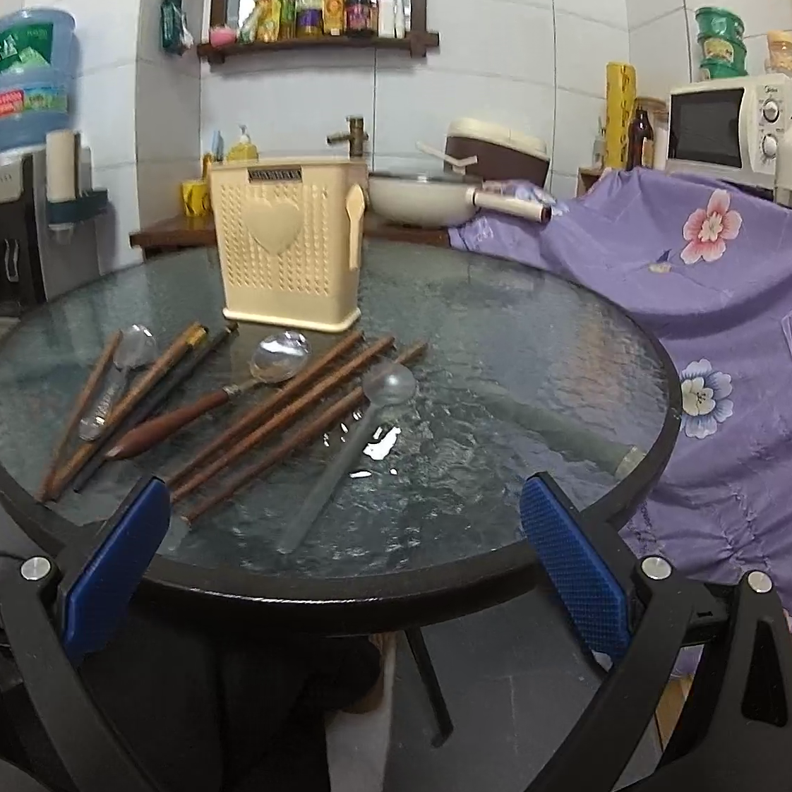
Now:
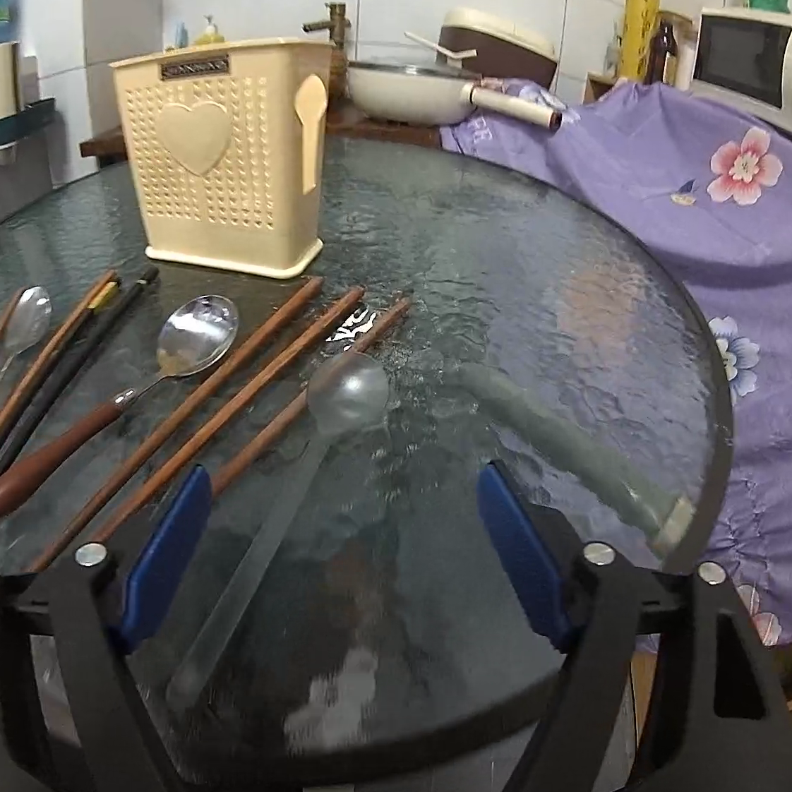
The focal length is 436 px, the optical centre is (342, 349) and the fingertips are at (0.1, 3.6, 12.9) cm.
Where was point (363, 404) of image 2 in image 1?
[400, 395]
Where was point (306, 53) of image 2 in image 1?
[353, 168]
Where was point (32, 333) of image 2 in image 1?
[144, 354]
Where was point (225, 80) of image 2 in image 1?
[298, 186]
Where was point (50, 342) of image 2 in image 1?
[160, 360]
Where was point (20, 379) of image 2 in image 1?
[136, 382]
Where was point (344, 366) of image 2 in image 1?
[387, 372]
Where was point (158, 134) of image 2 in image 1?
[244, 222]
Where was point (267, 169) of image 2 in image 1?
[326, 251]
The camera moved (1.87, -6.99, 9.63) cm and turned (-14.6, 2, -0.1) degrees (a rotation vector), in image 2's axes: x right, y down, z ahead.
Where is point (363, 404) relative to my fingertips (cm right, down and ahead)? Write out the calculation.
Same point in image 1: (400, 395)
Lens distortion: small
With the camera's turn undone = (400, 395) rotated by (14.6, -2, 0.1) degrees = (385, 283)
Disparity in y = 283 - 404 = -121 px
Pixels from centre = 283 - 349 = -66 px
Depth = (focal length * move down - pixels from centre * move ahead) / disparity = (436 * (-6.99) - (-66) * 9.63) / (-121) = (-3047.64 - (-635.58)) / (-121) = -2412.06 / (-121) = 19.9 cm
Right of the camera = (x - centre x) * depth / focal length = (363 - 342) * 19.9 / 436 = 1.0 cm
Down from the camera = (y - centre y) * depth / focal length = (404 - 349) * 19.9 / 436 = 2.5 cm
Offset = (right, down, depth) - fingertips = (1.0, 2.5, 19.9) - (0.1, 3.6, 12.9) = (0.9, -1.1, 7.0) cm
If I closed now, would that point be between the fingertips? no
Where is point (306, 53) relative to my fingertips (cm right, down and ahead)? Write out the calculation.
Same point in image 1: (353, 168)
Lens distortion: too large to triangulate
Estimated depth ~ 20.8 cm
Right of the camera ~ -2.1 cm
Down from the camera ~ -17.1 cm
Offset = (right, down, depth) - fingertips = (-2.1, -17.1, 20.8) - (0.1, 3.6, 12.9) = (-2.2, -20.7, 7.9) cm
If I closed now, would that point be between the fingertips? no
